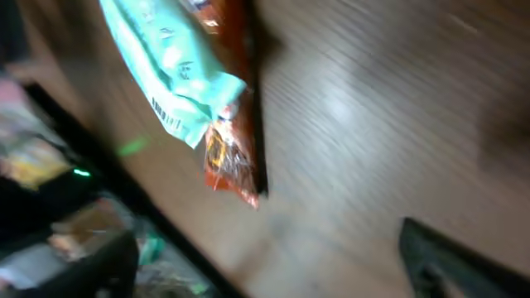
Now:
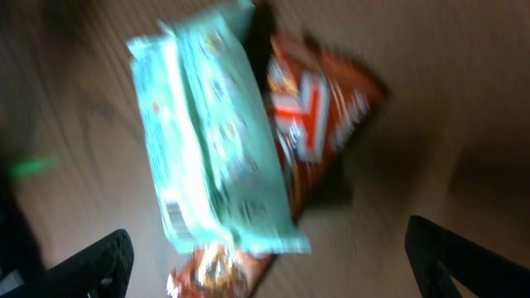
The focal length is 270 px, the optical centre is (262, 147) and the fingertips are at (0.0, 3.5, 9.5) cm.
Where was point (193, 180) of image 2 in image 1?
[145, 72]
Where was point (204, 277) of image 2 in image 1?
[214, 159]
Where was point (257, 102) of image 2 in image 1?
out of view
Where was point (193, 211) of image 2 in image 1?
[159, 99]
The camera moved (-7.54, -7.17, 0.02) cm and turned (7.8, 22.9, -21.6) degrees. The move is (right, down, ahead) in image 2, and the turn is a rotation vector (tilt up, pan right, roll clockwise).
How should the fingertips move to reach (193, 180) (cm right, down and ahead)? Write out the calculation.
Match in image 1: (145, 72)
Lens distortion: small
Corrected for the turn = (145, 72) rotated by (-7.8, -22.9, 21.6) degrees = (37, 26)
Parallax in x = 37 - 193 = -156 px
Pixels from centre = 37 - 262 = -225 px
Depth = (focal length * move right - pixels from centre * move ahead) / parallax = (270 * (-7.54) - (-225) * 0.02) / (-156) = (-2035.8 - (-4.5)) / (-156) = -2031.3 / (-156) = 13.0 cm
Right of the camera = (x - centre x) * depth / focal length = (193 - 262) * 13.0 / 270 = -3.3 cm
Down from the camera = (y - centre y) * depth / focal length = (180 - 147) * 13.0 / 270 = 1.6 cm
Offset = (right, down, depth) - fingertips = (-3.3, 1.6, 13.0) - (0.0, 3.5, 9.5) = (-3.3, -1.9, 3.5) cm
Between the fingers? no
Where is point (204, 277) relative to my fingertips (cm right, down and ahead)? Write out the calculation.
Match in image 1: (214, 159)
Lens distortion: small
Corrected for the turn = (214, 159) rotated by (-7.8, -22.9, 21.6) degrees = (79, 156)
Parallax in x = 79 - 204 = -125 px
Pixels from centre = 79 - 262 = -183 px
Depth = (focal length * move right - pixels from centre * move ahead) / parallax = (270 * (-7.54) - (-183) * 0.02) / (-125) = (-2035.8 - (-3.66)) / (-125) = -2032.14 / (-125) = 16.3 cm
Right of the camera = (x - centre x) * depth / focal length = (204 - 262) * 16.3 / 270 = -3.5 cm
Down from the camera = (y - centre y) * depth / focal length = (277 - 147) * 16.3 / 270 = 7.8 cm
Offset = (right, down, depth) - fingertips = (-3.5, 7.8, 16.3) - (0.0, 3.5, 9.5) = (-3.5, 4.3, 6.8) cm
Between the fingers? no
